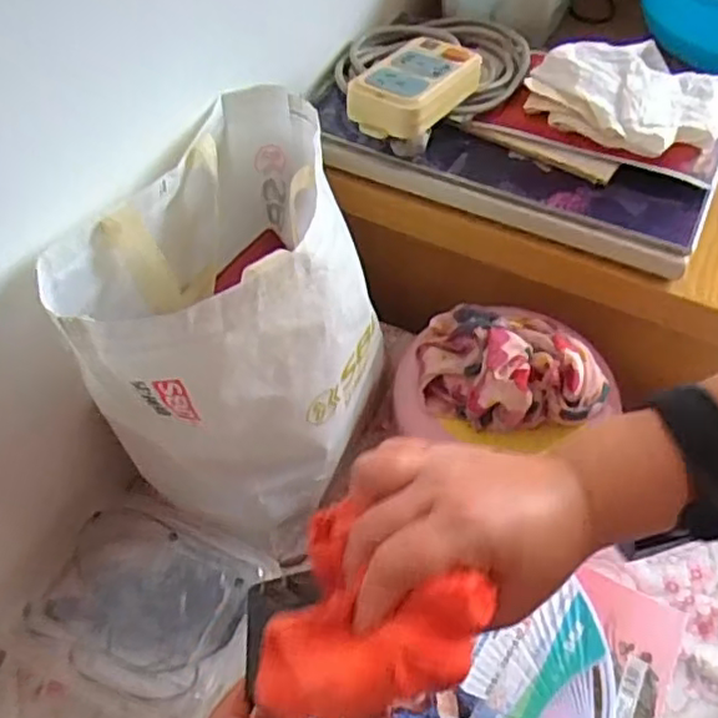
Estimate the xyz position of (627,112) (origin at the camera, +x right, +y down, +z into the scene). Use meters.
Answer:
(0.240, -0.220, 0.628)

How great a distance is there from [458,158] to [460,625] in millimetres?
483

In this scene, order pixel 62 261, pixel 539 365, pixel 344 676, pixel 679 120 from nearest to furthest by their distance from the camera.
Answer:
pixel 344 676, pixel 62 261, pixel 539 365, pixel 679 120

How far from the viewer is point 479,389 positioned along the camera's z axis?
571mm

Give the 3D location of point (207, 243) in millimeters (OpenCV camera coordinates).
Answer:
(-127, -97, 592)

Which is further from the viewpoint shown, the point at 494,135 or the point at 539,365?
the point at 494,135

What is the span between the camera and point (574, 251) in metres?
0.61

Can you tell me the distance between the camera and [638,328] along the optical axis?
63.3 cm

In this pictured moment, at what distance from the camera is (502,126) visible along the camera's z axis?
661 mm

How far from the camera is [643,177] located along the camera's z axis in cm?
62.7

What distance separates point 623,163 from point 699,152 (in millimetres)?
67

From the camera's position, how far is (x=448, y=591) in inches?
11.43

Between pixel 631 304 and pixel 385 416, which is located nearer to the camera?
pixel 631 304

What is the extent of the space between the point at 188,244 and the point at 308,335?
181 mm

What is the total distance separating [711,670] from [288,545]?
35.0cm

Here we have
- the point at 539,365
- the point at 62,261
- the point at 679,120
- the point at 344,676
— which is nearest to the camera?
the point at 344,676

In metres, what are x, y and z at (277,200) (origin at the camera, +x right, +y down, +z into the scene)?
(-0.075, -0.145, 0.642)

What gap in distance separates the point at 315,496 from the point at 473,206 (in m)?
0.29

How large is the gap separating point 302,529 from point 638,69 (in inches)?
20.79

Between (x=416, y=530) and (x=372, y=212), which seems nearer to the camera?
(x=416, y=530)

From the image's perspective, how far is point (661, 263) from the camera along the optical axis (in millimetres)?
589

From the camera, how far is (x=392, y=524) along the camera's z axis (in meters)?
0.30

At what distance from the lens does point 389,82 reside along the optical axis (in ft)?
1.98
